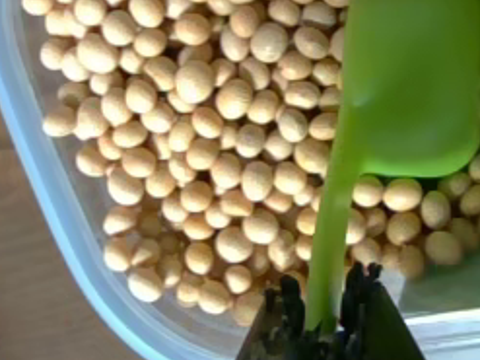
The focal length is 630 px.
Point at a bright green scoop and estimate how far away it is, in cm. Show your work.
Pixel: (411, 129)
Edge pixels: (334, 142), (467, 162)
Size in the image = √((467 − 334)² + (162 − 142)²) = 134 px
Actual size ≈ 2.5 cm
Distance from the camera = focal length × actual size / size in the image = 630 × 2.5 / 134 = 11.8 cm
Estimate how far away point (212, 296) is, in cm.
13.1
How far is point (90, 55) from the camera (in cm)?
12.7
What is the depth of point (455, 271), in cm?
12.2
